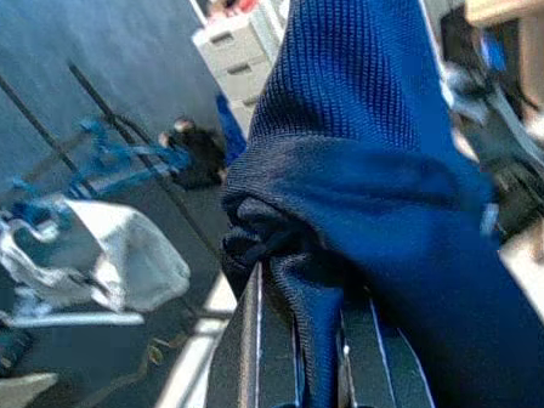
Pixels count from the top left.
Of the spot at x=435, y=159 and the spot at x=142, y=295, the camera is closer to the spot at x=435, y=159.
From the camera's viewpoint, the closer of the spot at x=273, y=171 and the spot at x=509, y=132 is the spot at x=273, y=171.
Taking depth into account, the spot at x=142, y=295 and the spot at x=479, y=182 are 0.906 m apart.
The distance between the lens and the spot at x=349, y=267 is 0.082 m.
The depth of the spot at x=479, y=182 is 0.101 m.
